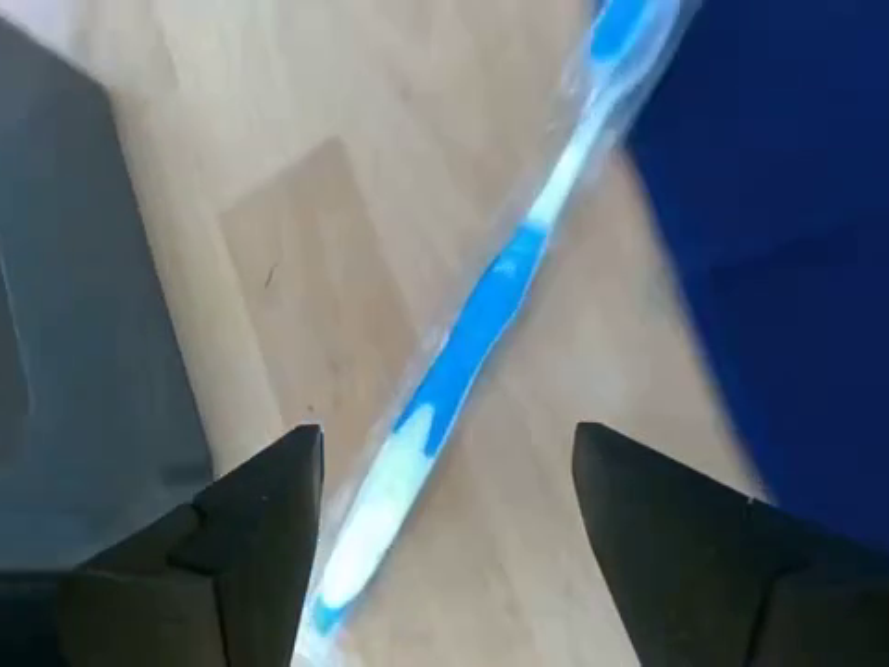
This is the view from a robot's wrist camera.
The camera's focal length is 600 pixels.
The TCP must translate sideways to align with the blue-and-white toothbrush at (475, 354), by 0.011 metres right.
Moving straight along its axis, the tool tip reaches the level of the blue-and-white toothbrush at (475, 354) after 0.039 metres.
